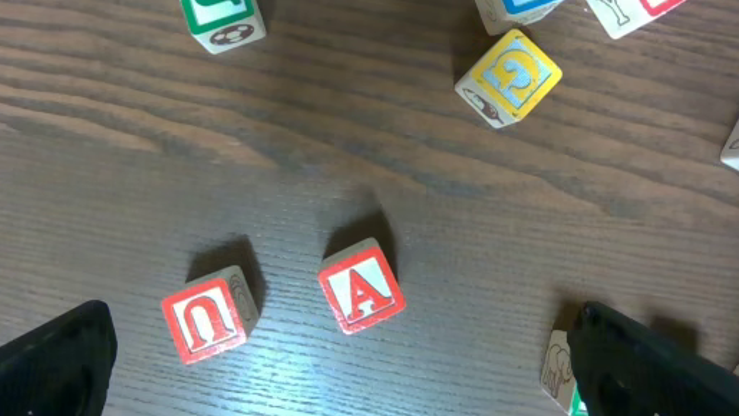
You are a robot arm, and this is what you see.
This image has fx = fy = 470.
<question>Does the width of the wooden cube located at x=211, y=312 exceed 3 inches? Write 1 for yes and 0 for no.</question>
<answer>0</answer>
